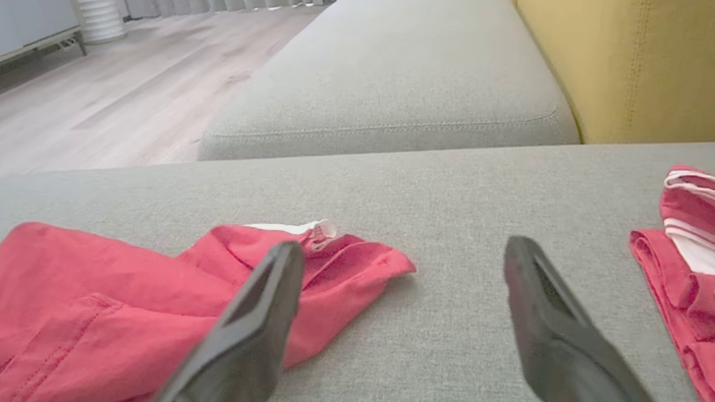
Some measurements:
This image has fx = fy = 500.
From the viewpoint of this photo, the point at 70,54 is 3151 millimetres away.
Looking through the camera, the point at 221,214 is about 434 millimetres away.
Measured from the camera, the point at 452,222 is 369 millimetres away.
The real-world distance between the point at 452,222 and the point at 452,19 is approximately 812 millimetres.
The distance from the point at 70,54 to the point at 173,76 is 1184 millimetres.
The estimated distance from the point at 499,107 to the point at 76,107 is 2030 millimetres.
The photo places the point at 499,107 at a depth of 677 millimetres.
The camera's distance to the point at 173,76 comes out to 2409 millimetres.
